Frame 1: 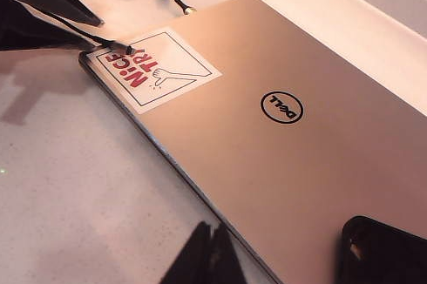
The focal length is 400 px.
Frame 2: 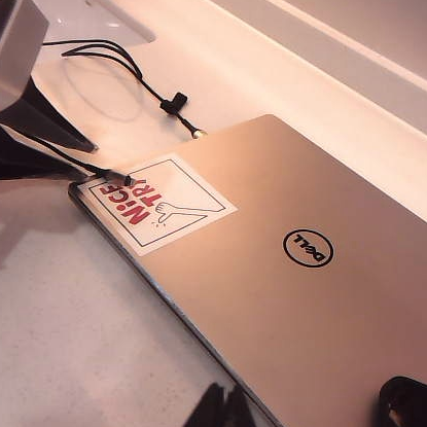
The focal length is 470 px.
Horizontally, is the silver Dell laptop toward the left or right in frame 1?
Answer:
Right
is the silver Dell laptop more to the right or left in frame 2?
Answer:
Right
